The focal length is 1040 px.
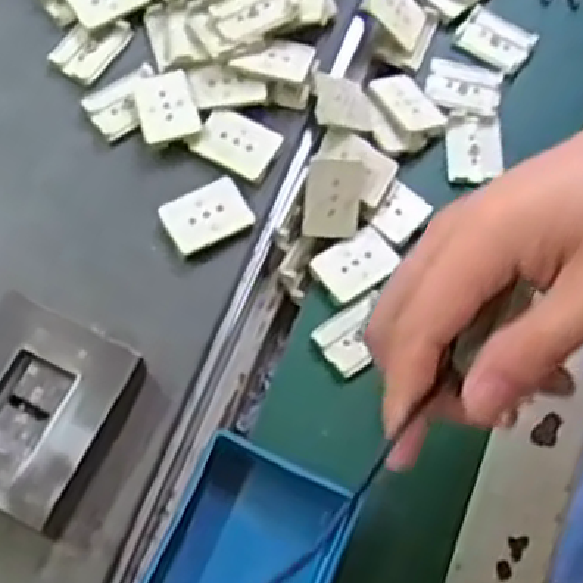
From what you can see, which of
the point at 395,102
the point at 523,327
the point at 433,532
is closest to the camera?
the point at 523,327

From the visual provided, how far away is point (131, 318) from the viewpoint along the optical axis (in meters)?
0.45

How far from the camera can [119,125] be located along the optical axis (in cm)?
48.2

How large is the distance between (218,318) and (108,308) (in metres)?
0.05

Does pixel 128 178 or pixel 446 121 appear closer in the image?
pixel 128 178

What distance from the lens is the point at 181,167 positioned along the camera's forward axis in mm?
477

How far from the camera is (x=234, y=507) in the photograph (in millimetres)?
446

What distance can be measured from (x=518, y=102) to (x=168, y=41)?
0.18m

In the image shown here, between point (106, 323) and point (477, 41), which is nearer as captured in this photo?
point (106, 323)

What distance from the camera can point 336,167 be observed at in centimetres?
48.8

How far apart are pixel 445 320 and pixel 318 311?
0.524ft

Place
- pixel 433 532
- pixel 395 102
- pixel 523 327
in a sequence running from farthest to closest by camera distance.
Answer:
pixel 395 102 → pixel 433 532 → pixel 523 327

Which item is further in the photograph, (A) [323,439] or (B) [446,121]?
(B) [446,121]

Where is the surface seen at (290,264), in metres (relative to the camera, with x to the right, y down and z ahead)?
(-0.001, -0.013, 0.492)

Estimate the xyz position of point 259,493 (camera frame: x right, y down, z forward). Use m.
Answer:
(-0.014, 0.086, 0.449)

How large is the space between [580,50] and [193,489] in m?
0.31

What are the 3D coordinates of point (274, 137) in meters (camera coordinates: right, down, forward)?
(-0.008, -0.072, 0.480)

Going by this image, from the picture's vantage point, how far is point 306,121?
49.6cm

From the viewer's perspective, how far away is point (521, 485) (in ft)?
1.51

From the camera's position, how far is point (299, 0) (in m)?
0.49

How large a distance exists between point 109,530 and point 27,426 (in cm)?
5.4

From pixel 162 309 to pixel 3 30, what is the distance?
16.9 cm

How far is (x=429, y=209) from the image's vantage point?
505mm
